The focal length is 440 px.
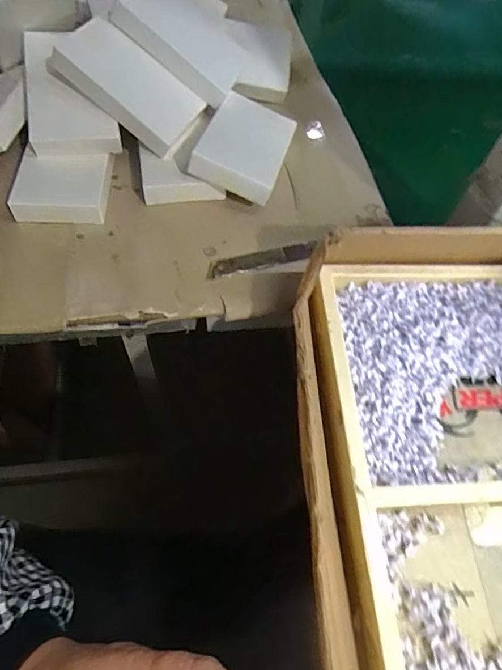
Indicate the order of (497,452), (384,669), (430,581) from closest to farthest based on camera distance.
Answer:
1. (384,669)
2. (430,581)
3. (497,452)

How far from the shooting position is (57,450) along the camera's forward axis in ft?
2.985

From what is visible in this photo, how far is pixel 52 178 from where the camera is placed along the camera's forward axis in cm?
38.1

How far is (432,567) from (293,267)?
0.229 m

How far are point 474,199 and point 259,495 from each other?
789 millimetres

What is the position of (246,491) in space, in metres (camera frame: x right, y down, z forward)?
(-0.011, 0.341, 0.971)

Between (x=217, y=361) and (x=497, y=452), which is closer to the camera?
(x=497, y=452)

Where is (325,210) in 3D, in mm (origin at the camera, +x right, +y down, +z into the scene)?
(67, -112, 401)

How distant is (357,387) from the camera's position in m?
0.292

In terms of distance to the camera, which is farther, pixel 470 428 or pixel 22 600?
pixel 470 428

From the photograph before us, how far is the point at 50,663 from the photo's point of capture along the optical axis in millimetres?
225

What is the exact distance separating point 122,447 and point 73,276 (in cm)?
67.3

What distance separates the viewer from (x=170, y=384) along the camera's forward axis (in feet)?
3.006

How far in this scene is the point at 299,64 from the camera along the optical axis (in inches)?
19.42

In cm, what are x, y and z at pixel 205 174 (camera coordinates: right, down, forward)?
(-3.9, -13.6, 37.6)

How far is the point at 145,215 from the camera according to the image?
385mm

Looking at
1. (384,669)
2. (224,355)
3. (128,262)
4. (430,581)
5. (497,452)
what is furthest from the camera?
(224,355)

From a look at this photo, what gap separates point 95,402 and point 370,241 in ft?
2.466

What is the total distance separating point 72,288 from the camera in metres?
0.335

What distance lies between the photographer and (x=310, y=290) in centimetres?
29.9

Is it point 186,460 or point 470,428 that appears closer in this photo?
point 470,428

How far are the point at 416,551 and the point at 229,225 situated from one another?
0.277 metres

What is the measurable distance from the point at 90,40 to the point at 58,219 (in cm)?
16.8
